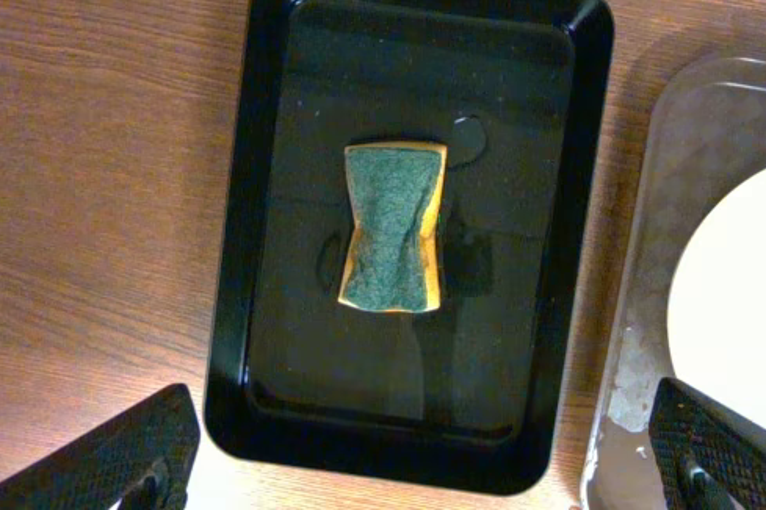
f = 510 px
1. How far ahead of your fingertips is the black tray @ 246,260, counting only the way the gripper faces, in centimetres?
~18.5 cm
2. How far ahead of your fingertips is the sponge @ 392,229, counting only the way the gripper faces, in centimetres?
~17.5 cm
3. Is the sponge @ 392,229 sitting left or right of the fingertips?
left
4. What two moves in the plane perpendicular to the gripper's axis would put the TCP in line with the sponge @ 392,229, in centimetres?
1.8 cm left; 4.8 cm down
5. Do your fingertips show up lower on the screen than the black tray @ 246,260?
yes
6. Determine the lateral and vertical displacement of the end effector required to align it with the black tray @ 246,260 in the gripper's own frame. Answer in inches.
4.1 in left; 2.9 in down
